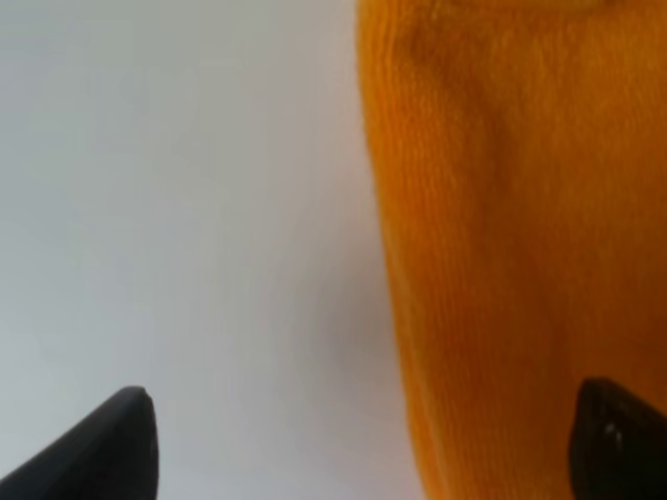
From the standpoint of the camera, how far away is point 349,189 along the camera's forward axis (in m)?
0.18

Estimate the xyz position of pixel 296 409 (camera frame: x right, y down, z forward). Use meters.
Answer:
(-0.010, 0.045, 0.175)

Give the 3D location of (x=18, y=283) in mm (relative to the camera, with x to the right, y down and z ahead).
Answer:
(-87, 10, 178)

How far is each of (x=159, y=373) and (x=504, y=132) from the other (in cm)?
11.2

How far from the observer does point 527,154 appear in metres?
0.16

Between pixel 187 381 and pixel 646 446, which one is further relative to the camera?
pixel 187 381

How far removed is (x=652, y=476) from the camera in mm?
85

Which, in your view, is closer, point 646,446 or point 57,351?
point 646,446

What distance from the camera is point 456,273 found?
0.15 meters

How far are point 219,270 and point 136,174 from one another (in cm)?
3.6

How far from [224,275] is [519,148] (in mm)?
86

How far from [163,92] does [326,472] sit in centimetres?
11.6

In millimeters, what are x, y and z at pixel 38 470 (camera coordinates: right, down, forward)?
(-37, 28, 80)

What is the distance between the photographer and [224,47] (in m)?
0.18

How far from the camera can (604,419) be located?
0.10 meters

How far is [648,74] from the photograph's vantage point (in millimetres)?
159

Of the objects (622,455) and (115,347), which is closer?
(622,455)

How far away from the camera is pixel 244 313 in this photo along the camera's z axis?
0.580 feet

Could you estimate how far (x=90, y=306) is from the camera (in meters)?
0.18

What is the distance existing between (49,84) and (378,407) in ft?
0.43

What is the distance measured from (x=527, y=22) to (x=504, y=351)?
8.2 cm
